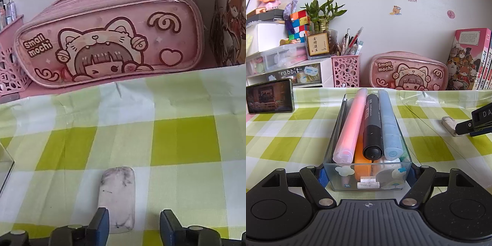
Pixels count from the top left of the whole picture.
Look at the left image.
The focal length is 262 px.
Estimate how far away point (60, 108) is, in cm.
26.8
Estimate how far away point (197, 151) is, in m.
0.201
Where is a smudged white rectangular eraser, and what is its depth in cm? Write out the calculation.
Location: (118, 195)
Opposite edges: (97, 199), (135, 200)
Span in the image = √((135 - 97)² + (200 - 199)²) = 38 px
True span ≈ 2.7 cm
Depth = focal length · true span / span in the image = 262 · 2.7 / 38 = 18.6 cm
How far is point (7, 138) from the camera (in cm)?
27.7
